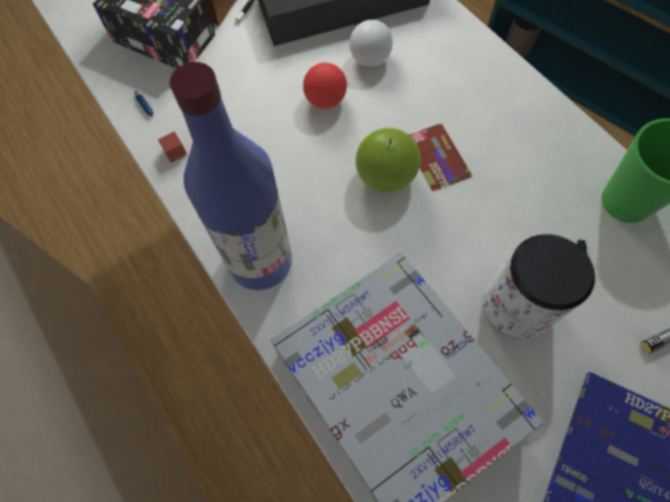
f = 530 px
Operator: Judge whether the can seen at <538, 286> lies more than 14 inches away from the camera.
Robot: Yes
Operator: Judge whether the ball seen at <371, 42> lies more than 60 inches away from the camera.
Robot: No
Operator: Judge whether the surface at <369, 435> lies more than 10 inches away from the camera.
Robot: Yes
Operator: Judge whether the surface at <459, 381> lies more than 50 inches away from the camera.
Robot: No
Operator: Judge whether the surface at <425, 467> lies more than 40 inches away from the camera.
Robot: No
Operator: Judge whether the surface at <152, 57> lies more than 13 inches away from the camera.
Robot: Yes
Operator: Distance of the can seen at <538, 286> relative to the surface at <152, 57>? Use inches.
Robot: Approx. 23.0 inches
